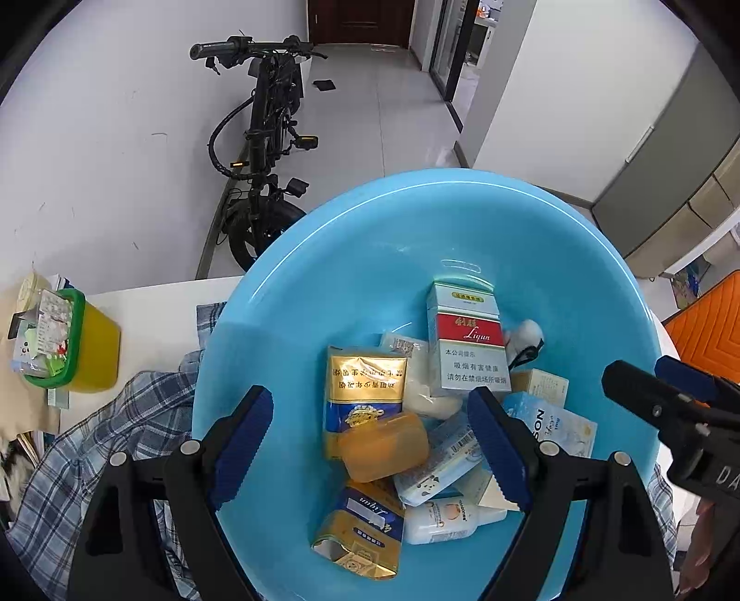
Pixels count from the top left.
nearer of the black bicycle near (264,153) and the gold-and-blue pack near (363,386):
gold-and-blue pack
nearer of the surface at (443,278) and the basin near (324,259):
basin near (324,259)
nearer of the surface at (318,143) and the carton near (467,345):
carton near (467,345)
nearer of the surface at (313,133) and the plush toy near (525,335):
plush toy near (525,335)
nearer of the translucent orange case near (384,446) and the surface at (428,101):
translucent orange case near (384,446)
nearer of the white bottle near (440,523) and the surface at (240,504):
surface at (240,504)
